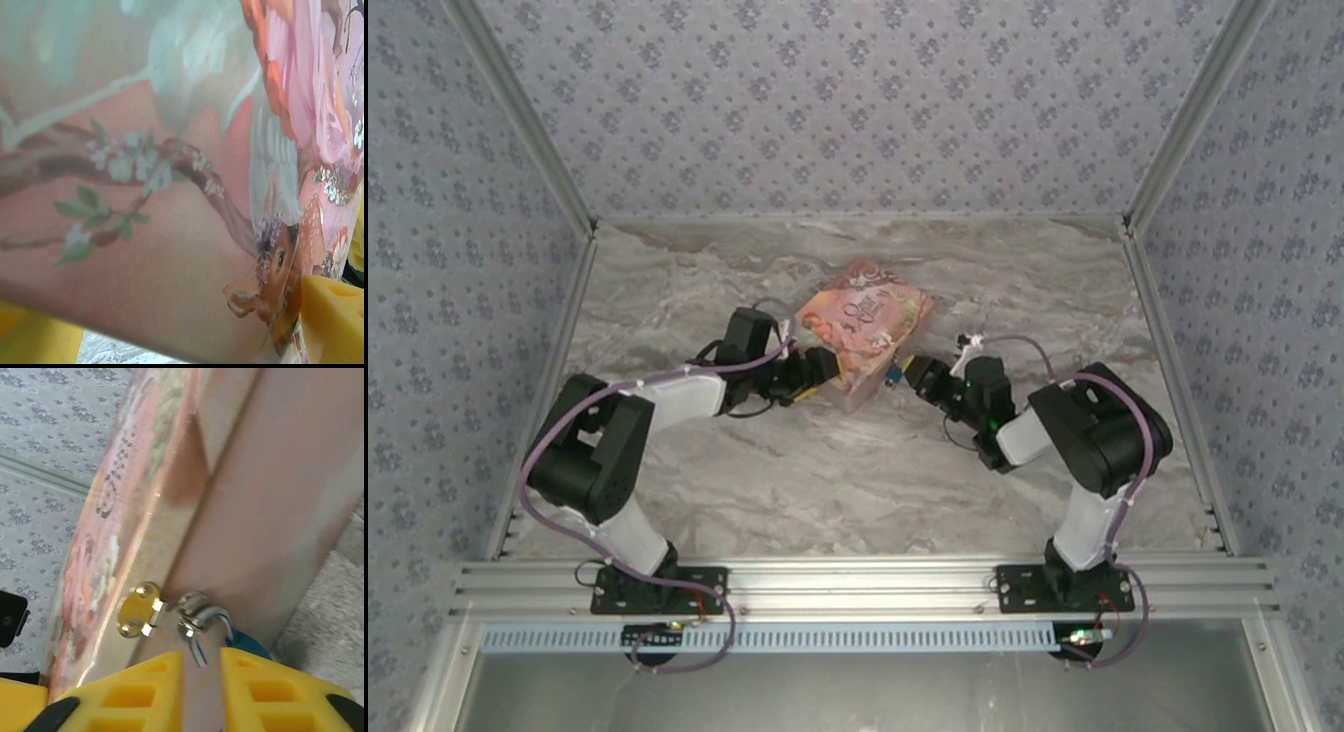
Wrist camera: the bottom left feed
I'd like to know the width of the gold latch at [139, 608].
1.4 centimeters
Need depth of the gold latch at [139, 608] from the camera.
10.4 centimeters
